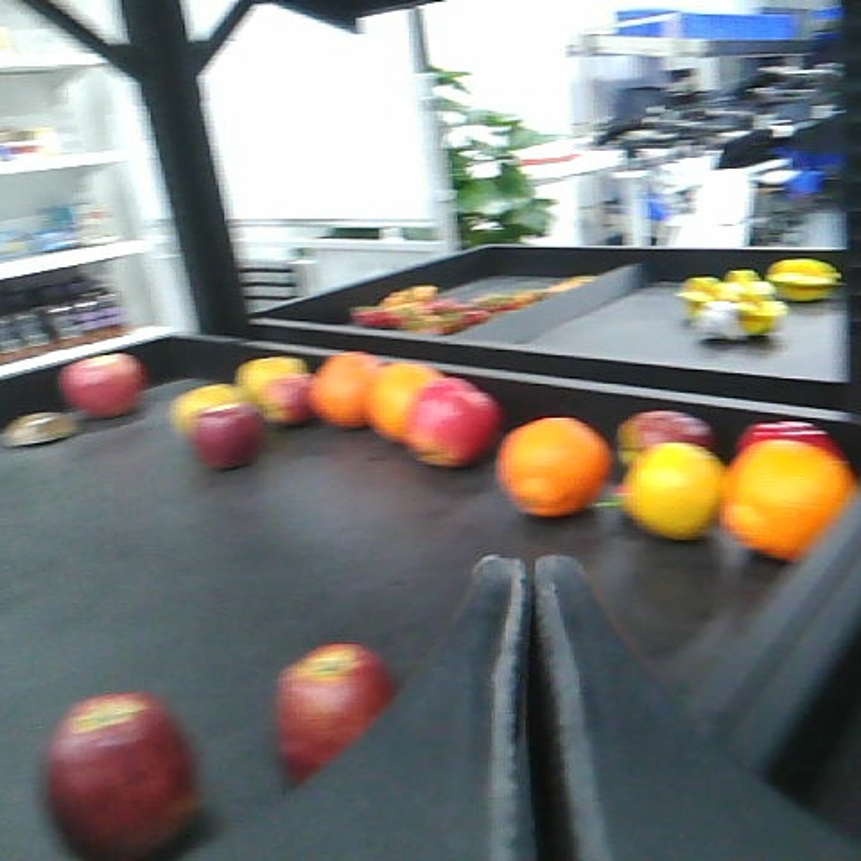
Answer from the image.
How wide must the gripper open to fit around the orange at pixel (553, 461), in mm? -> 106 mm
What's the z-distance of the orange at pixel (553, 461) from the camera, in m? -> 0.793 m
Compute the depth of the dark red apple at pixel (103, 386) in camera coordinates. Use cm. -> 121.2 cm
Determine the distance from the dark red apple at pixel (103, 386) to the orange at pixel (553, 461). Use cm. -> 73.1 cm
